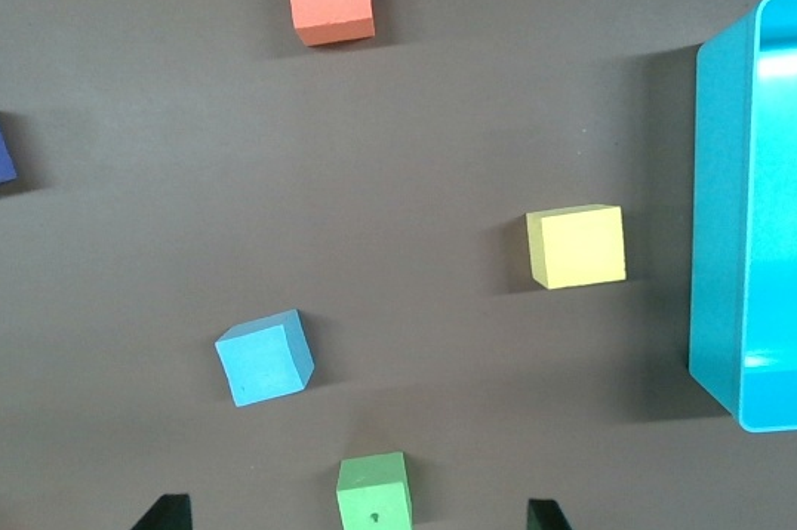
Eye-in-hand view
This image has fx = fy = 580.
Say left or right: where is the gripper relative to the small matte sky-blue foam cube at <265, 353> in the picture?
Right
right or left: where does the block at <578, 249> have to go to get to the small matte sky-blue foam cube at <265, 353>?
Left
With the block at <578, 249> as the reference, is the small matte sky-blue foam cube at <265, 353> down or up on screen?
Down
